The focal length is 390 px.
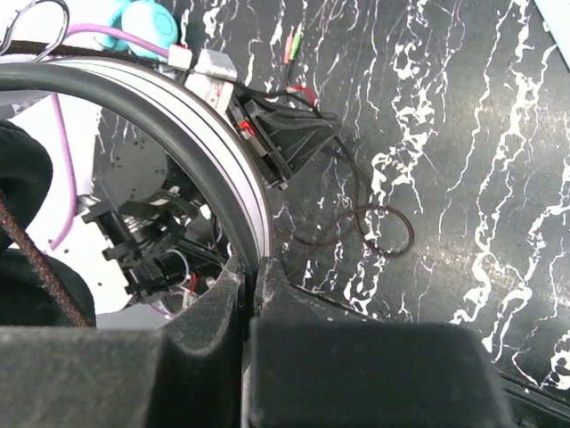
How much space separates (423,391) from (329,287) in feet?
1.75

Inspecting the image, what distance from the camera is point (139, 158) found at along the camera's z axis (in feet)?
1.10

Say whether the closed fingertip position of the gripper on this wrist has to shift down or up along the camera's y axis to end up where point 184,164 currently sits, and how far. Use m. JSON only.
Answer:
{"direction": "up", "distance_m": 0.034}

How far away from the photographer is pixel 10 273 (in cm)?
19.4

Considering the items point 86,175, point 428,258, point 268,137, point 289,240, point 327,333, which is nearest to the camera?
point 327,333

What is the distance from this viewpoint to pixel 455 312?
18.73 inches

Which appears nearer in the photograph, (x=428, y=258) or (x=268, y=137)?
(x=268, y=137)

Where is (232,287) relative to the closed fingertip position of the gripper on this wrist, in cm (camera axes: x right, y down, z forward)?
(-0.3, 0.1, -4.3)

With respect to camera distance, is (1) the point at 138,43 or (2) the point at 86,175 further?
(2) the point at 86,175

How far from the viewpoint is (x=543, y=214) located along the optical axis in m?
0.42

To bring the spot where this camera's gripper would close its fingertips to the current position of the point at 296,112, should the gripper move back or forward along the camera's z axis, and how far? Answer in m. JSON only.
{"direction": "forward", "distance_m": 0.272}

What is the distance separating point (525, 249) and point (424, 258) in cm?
10.8

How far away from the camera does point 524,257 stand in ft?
1.42

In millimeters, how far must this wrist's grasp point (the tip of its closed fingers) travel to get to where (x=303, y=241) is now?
420

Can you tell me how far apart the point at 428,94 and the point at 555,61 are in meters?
0.12

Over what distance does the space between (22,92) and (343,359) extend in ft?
0.46

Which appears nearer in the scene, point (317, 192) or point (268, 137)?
point (268, 137)

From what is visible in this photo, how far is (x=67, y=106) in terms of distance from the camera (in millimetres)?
723

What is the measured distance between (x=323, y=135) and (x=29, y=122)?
559 millimetres

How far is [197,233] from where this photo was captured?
664 mm

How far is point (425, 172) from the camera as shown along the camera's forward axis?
47.4 cm

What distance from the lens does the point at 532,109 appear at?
1.359 feet

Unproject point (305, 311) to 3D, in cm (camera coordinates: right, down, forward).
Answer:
(0.5, 2.3, 8.9)

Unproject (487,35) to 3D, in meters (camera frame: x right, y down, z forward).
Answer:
(0.221, -0.195, 0.425)

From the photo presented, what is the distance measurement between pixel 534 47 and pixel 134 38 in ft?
1.73

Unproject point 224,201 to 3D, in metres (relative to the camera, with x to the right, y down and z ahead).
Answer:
(-0.018, -0.004, 0.117)

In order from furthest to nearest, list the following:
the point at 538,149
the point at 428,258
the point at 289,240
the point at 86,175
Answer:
the point at 86,175 > the point at 289,240 > the point at 428,258 > the point at 538,149
